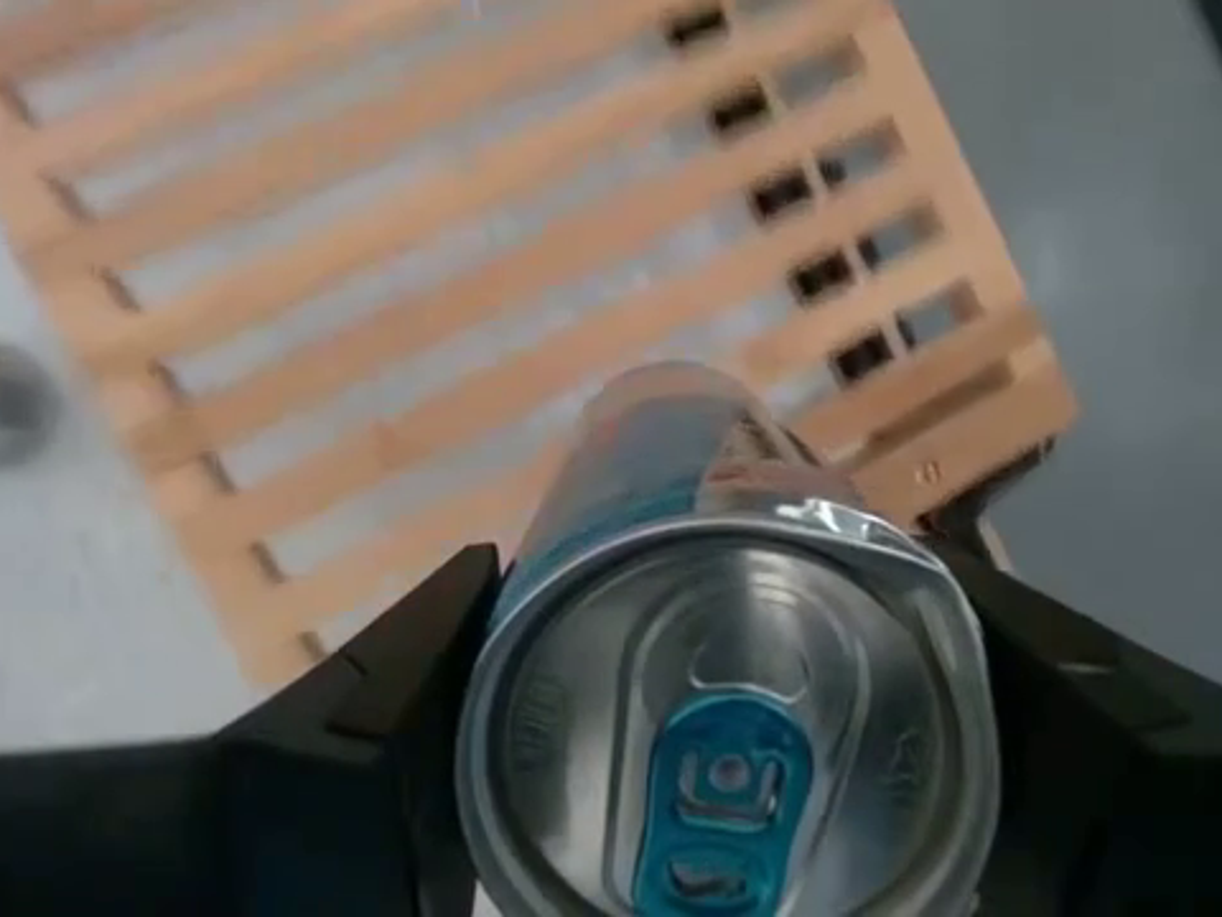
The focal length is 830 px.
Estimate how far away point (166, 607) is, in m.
0.37
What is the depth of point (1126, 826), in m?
0.06
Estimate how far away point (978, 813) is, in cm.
7.8
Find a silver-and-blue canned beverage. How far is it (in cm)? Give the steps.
Location: (729, 762)
Endpoints: (487, 640), (978, 640)
Apparent span = 978 − 487 = 491 px
Physical span ≈ 4.6 cm
Distance = focal length × physical span / apparent span = 830 × 4.6 / 491 = 7.8 cm
